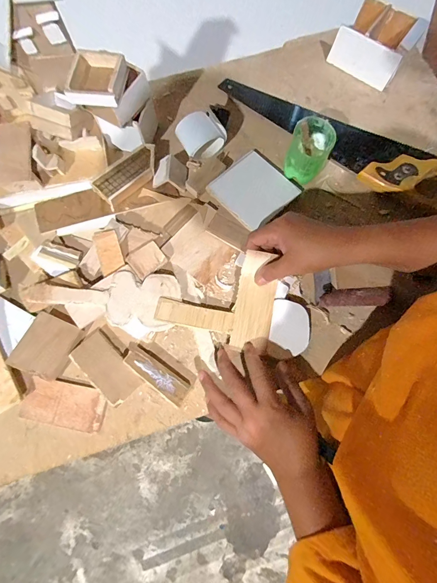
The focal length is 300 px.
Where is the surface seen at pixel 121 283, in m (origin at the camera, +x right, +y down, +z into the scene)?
(-0.127, -0.011, 0.392)

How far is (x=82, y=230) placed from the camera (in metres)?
0.43

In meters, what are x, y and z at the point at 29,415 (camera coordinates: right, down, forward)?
(-0.234, 0.153, 0.371)

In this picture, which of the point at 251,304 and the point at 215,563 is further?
the point at 215,563

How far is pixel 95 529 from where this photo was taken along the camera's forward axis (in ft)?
3.54

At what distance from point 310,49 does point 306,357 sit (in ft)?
1.80

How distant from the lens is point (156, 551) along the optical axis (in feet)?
3.48

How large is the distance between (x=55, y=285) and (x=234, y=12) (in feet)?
2.79

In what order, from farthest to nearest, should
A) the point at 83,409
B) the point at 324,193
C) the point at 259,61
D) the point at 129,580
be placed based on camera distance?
the point at 129,580
the point at 259,61
the point at 324,193
the point at 83,409

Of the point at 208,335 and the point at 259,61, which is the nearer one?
the point at 208,335

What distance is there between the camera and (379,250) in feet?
1.10

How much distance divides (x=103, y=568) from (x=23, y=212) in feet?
4.11

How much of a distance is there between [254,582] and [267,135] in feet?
4.54

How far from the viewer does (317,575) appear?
0.948ft

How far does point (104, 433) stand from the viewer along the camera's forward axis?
37.3cm

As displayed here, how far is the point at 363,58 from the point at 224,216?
1.165ft

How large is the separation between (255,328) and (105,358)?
0.20 meters

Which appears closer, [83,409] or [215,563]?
[83,409]

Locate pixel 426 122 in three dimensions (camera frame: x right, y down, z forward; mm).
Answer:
(345, -280, 497)

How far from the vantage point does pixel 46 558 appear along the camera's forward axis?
105.3 cm

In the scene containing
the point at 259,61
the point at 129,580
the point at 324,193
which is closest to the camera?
the point at 324,193

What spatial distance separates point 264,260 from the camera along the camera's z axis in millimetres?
397

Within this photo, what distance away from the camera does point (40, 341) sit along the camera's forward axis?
1.252 feet
